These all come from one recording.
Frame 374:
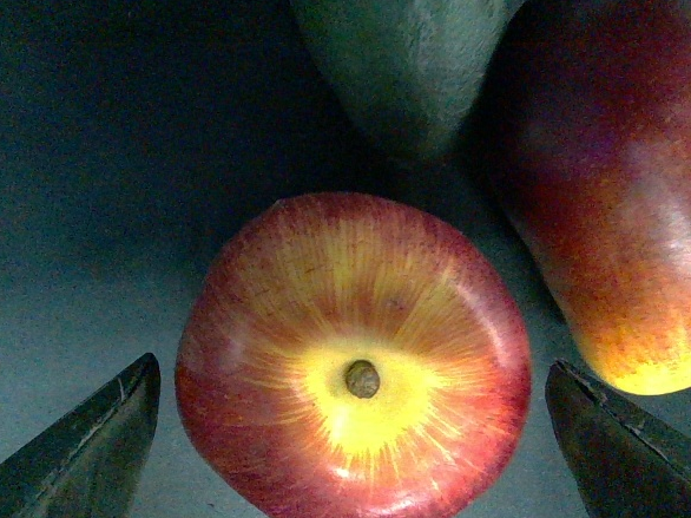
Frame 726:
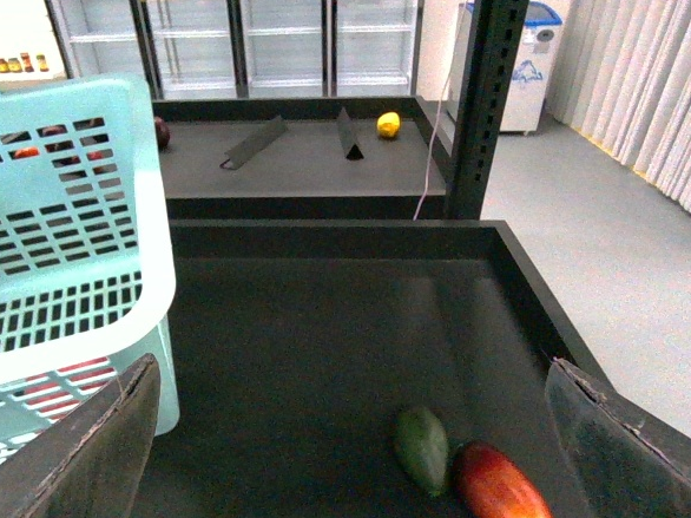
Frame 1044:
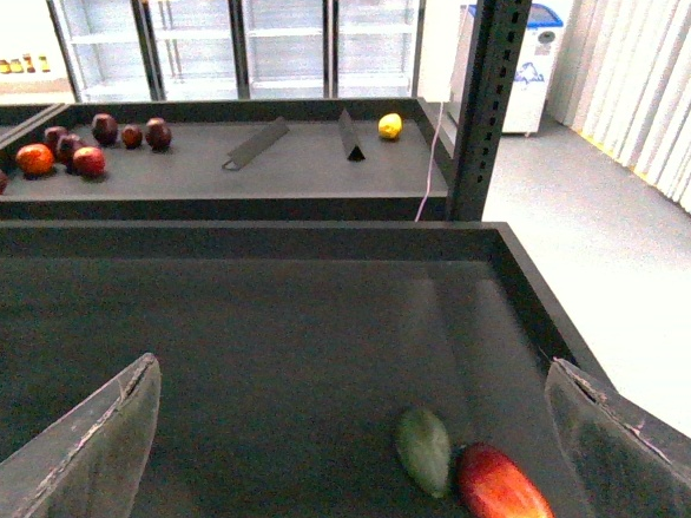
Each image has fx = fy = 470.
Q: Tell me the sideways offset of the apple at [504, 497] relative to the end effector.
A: 17 cm right
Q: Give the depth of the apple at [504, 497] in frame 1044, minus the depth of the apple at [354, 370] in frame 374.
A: 34 cm
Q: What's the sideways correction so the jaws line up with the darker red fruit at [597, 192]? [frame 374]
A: 6 cm right
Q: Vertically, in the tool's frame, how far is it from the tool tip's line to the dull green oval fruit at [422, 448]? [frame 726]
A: 33 cm down
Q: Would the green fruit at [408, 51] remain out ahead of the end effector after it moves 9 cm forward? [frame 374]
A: no
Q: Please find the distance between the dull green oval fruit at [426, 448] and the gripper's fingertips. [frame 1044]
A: around 43 cm
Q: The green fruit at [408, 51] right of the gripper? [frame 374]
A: yes
